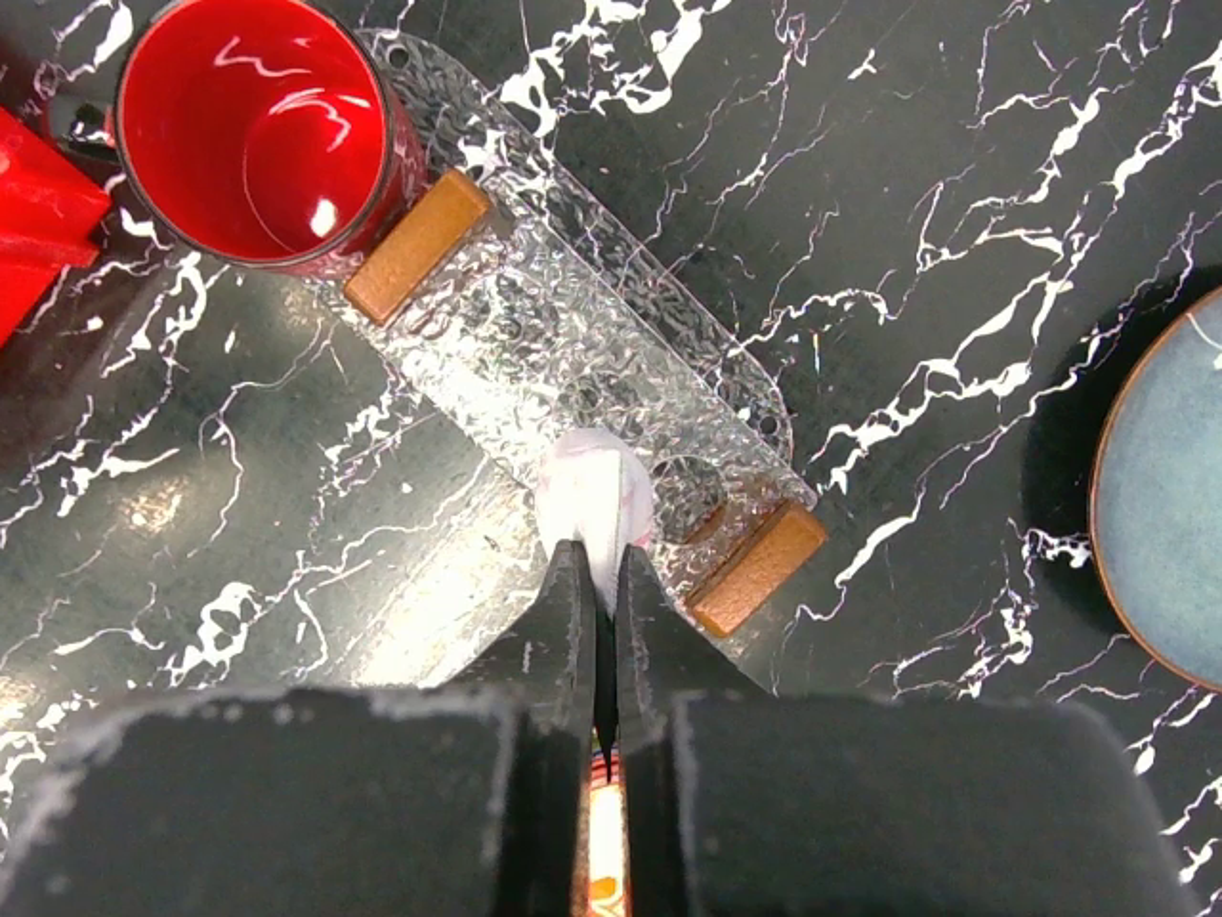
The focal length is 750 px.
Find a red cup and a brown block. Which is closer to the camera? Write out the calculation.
Red cup: pixel (264, 134), depth ~ 30.9 cm
Brown block: pixel (455, 205), depth ~ 25.4 cm
Comparison: 25.4 < 30.9
Answer: brown block
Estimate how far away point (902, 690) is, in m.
0.38
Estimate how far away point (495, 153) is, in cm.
32.8
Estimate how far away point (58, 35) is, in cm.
31.2
